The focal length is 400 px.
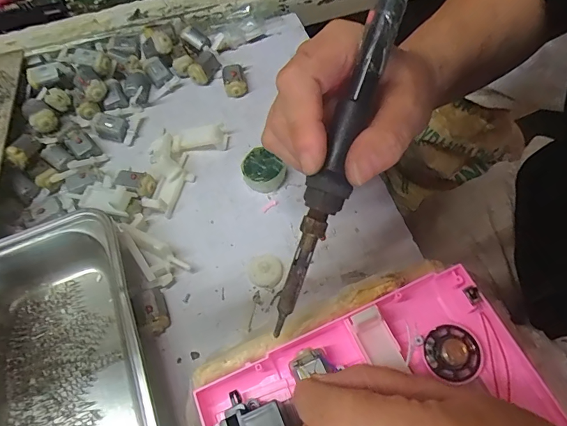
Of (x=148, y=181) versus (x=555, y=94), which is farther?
(x=555, y=94)

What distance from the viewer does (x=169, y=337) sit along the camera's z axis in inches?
10.37

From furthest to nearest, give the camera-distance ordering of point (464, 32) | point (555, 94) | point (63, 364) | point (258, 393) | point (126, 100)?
point (555, 94) > point (126, 100) > point (464, 32) > point (63, 364) > point (258, 393)

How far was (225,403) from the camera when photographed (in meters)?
0.21

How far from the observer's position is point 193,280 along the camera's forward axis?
11.06 inches

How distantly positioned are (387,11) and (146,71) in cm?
25.0

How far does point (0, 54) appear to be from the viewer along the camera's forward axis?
1.230ft

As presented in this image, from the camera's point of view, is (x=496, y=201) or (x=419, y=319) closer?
(x=419, y=319)

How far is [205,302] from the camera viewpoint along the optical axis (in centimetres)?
27.4

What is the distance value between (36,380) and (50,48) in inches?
11.89

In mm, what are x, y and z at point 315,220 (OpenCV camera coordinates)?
(16, 4, 192)

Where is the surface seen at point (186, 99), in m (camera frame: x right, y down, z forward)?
(-0.089, -0.104, 0.367)

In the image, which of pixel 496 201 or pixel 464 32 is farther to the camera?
pixel 496 201

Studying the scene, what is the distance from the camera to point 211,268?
0.28 m

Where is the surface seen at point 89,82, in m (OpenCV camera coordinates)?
(-0.162, -0.109, 0.333)

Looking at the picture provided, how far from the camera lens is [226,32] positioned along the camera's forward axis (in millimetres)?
394

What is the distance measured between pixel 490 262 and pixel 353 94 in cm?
21.3

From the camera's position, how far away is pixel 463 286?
218 millimetres

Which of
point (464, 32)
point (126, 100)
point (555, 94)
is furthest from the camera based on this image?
point (555, 94)

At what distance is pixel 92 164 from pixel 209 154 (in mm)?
93

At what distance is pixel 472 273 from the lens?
327 millimetres

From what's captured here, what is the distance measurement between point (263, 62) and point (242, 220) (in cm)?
16.9

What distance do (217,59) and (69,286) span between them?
23.5 cm
